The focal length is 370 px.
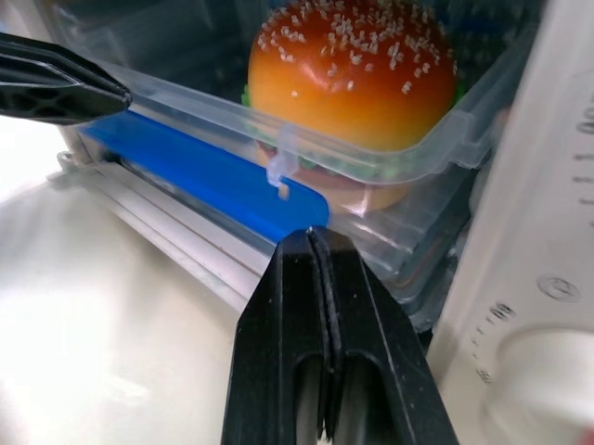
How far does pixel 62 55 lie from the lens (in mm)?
134

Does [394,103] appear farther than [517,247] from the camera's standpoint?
Yes

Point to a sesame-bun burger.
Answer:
(354,69)

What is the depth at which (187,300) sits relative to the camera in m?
0.208

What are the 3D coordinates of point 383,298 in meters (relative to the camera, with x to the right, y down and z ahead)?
(0.018, 0.015, 0.070)

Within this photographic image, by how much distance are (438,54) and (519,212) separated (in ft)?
0.314

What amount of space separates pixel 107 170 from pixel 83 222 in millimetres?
56

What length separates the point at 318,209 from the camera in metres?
0.129

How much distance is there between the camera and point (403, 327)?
65 millimetres

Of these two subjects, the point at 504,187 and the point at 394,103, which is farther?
the point at 394,103

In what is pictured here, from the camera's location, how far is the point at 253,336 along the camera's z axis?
6.2 centimetres

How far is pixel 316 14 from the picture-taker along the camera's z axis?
14.6 cm

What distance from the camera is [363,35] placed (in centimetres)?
13.9

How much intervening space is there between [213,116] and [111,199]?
0.134 meters

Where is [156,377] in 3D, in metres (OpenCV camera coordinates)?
(-0.066, 0.077, 0.177)

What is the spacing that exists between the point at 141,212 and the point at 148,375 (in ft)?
0.293

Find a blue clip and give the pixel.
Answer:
(203,181)

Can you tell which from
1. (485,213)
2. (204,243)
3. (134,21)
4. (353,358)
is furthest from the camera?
(134,21)

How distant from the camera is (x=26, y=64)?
12.6cm
